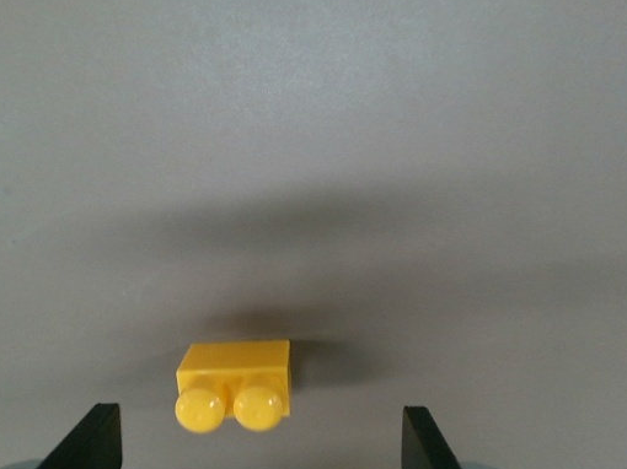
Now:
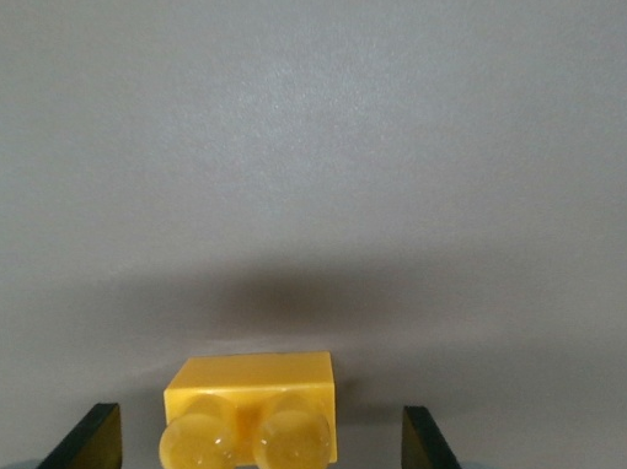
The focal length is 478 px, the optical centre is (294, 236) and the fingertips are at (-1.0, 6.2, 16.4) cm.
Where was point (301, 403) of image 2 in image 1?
[266, 380]
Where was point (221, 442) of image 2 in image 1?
[214, 405]
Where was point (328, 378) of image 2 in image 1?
[285, 363]
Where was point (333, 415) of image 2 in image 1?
[287, 387]
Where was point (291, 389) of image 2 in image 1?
[260, 371]
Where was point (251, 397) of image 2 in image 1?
[233, 375]
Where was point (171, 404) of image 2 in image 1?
[181, 379]
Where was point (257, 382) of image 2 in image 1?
[238, 365]
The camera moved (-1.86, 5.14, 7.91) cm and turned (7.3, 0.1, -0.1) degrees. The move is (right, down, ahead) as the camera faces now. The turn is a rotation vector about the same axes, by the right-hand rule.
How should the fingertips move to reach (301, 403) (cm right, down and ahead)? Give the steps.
Match in image 1: (266, 380)
Lens distortion: small
With the camera's turn undone = (266, 380) rotated by (-7.3, -0.1, 0.1) degrees = (263, 449)
Shift in y = 449 − 403 = 46 px
Pixels from centre = 449 − 236 = 213 px
Depth = (focal length × move down − pixels from centre × move ahead) ÷ shift = (478 × 5.14 − 213 × 7.91) ÷ 46 = (2456.92 − 1684.83) ÷ 46 = 772.09 ÷ 46 = 16.8 cm
Right of the camera = (x − centre x) × depth ÷ focal length = (301 − 294) × 16.8 ÷ 478 = 0.2 cm
Down from the camera = (y − centre y) × depth ÷ focal length = (403 − 236) × 16.8 ÷ 478 = 5.9 cm
Offset = (right, down, depth) − fingertips = (0.2, 5.9, 16.8) − (-1.0, 6.2, 16.4) = (1.2, -0.3, 0.4) cm
Between the fingers? maybe
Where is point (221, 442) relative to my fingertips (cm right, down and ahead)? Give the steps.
Match in image 1: (214, 405)
Lens distortion: small
With the camera's turn undone = (214, 405) rotated by (-7.3, -0.1, 0.1) degrees = (208, 477)
Shift in y = 477 − 442 = 35 px
Pixels from centre = 477 − 236 = 241 px
Depth = (focal length × move down − pixels from centre × move ahead) ÷ shift = (478 × 5.14 − 241 × 7.91) ÷ 35 = (2456.92 − 1906.31) ÷ 35 = 550.61 ÷ 35 = 15.7 cm
Right of the camera = (x − centre x) × depth ÷ focal length = (221 − 294) × 15.7 ÷ 478 = -2.4 cm
Down from the camera = (y − centre y) × depth ÷ focal length = (442 − 236) × 15.7 ÷ 478 = 6.8 cm
Offset = (right, down, depth) − fingertips = (-2.4, 6.8, 15.7) − (-1.0, 6.2, 16.4) = (-1.4, 0.6, -0.7) cm
Between the fingers? yes
